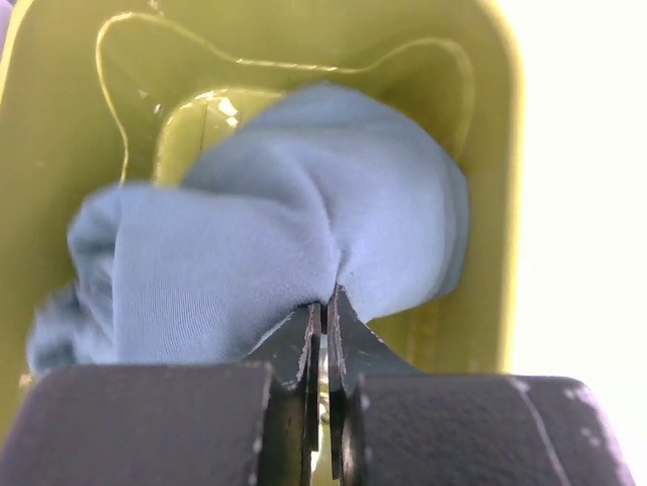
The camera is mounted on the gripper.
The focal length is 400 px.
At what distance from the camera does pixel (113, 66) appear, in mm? Approximately 258 mm.
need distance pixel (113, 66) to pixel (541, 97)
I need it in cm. Looks like 36.3 cm.
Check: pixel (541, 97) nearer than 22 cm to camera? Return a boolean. false
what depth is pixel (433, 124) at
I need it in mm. About 265 mm.
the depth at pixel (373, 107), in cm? Maybe 20.7 cm.
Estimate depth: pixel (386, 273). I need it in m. Depth: 0.168 m.
